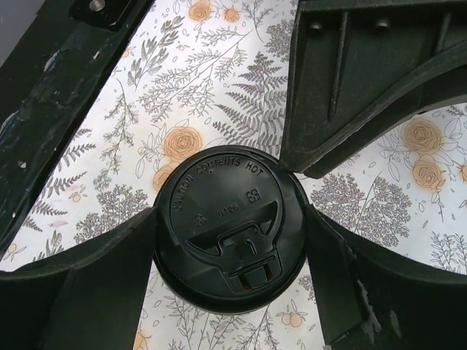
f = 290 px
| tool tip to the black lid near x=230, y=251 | 20 mm. |
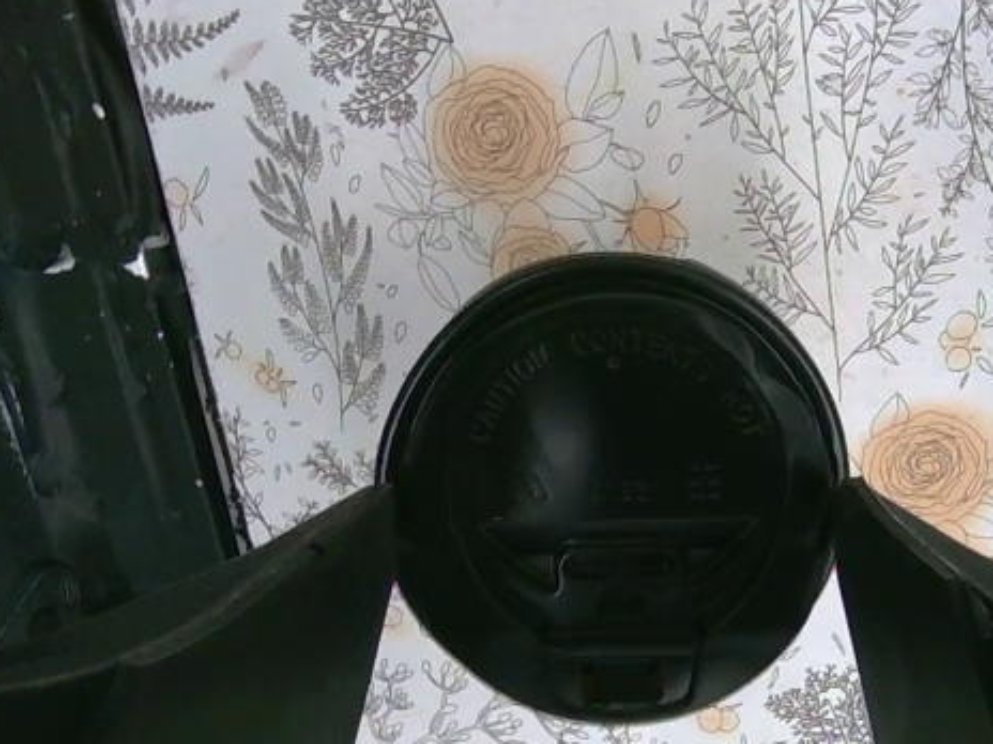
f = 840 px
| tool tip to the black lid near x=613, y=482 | 4 mm. |
